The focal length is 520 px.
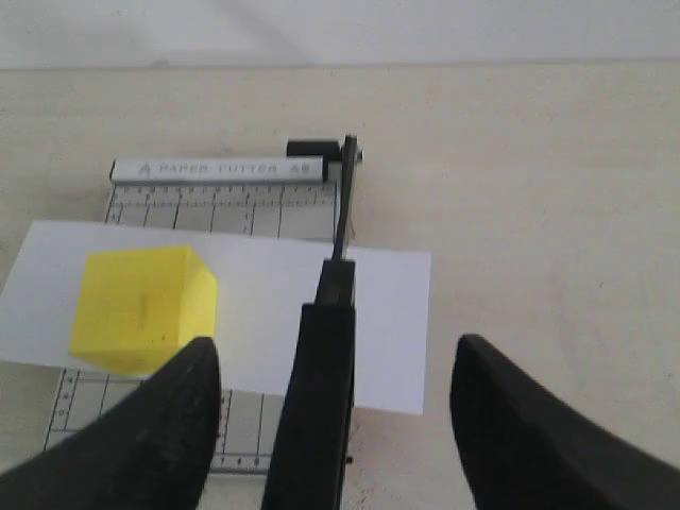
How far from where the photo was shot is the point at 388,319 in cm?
33.4

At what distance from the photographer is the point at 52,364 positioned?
13.47 inches

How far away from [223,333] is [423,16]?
0.303 meters

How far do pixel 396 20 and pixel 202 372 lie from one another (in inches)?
16.16

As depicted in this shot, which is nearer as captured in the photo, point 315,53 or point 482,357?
point 482,357

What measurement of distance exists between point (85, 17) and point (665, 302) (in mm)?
520

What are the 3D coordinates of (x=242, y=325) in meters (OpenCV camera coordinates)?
(-0.062, 0.060, 0.342)

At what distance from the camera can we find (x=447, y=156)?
1.431 feet

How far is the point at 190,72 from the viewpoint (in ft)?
1.681

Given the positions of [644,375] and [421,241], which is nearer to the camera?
[644,375]

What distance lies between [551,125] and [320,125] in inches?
7.73

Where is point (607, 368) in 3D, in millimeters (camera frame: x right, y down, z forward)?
(175, 87, 343)

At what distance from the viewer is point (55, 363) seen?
342 millimetres

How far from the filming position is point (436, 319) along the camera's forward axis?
1.214 ft

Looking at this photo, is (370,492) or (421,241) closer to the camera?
(370,492)

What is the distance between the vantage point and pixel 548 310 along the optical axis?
0.365 metres

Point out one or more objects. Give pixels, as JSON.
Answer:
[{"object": "cutter blade", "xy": [319, 393]}]

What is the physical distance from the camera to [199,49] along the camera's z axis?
495mm
